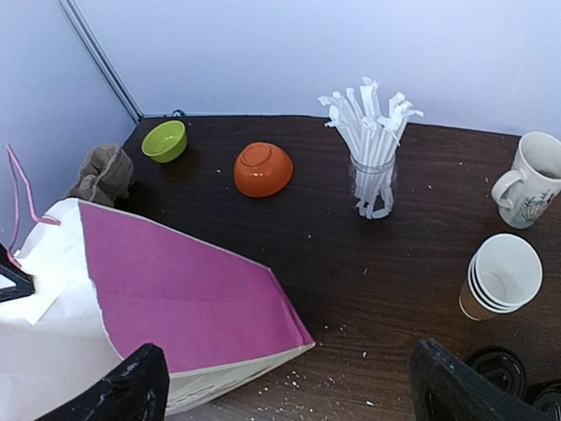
**Question:** Operator here: in the gripper camera, should I jog up or down to aim at the black lid @ (497, 364)?
**Answer:** Down.

**Question:** Should the end effector go left or right so it's aligned with the black lid @ (497, 364)?
**Answer:** Right.

**Question:** How far must the end effector move forward until its tips are level with the black lid @ (497, 364) in mm? Roughly is fine.
**Answer:** 90 millimeters.

